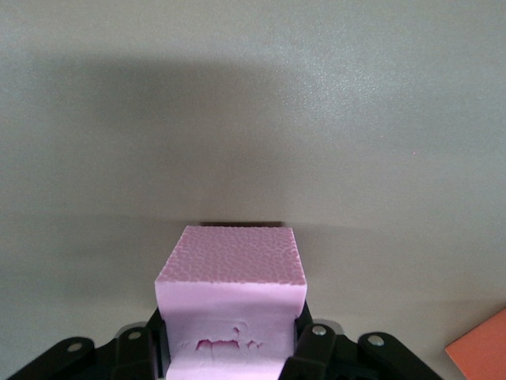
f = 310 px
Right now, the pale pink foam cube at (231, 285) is 5 centimeters from the gripper tips.
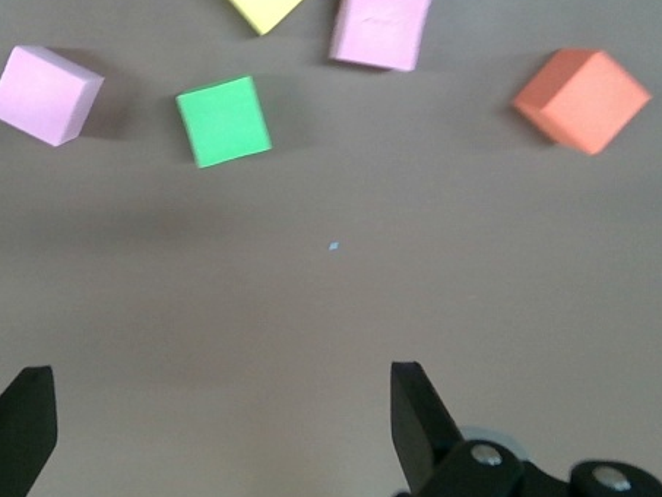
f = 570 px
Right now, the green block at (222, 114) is 30 centimeters from the gripper tips.
